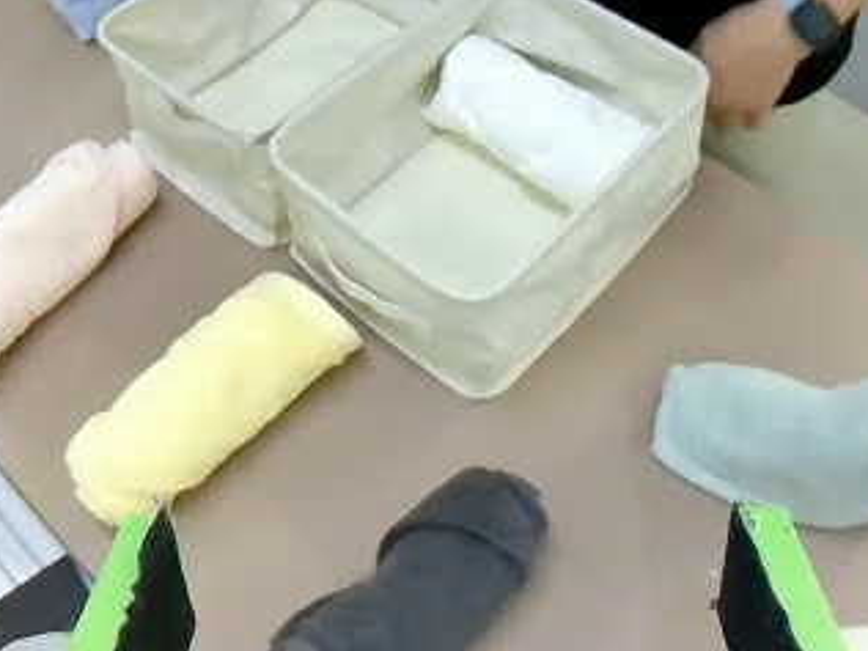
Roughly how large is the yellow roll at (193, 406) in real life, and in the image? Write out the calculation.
Actual size ≈ 22.4 cm
Edges: (83, 502), (320, 298)
Apparent size = √((320 − 83)² + (502 − 298)²) = 313 px
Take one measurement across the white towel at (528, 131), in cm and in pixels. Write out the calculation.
Actual size ≈ 8.0 cm
Edges: (510, 165), (557, 78)
Apparent size = √((557 − 510)² + (165 − 78)²) = 99 px
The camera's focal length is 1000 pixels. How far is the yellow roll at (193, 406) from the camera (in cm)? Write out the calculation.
Depth = focal length × actual size / apparent size = 1000 × 22.4 / 313 = 71.6 cm
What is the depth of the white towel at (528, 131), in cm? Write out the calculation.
Depth = focal length × actual size / apparent size = 1000 × 8.0 / 99 = 80.8 cm
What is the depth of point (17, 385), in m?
0.754
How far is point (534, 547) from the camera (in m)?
0.614
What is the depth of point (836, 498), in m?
0.617
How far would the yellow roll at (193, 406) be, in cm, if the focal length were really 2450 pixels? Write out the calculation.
Depth = focal length × actual size / apparent size = 2450 × 22.4 / 313 = 175.3 cm
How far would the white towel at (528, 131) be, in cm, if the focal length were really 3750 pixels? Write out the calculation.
Depth = focal length × actual size / apparent size = 3750 × 8.0 / 99 = 303.0 cm
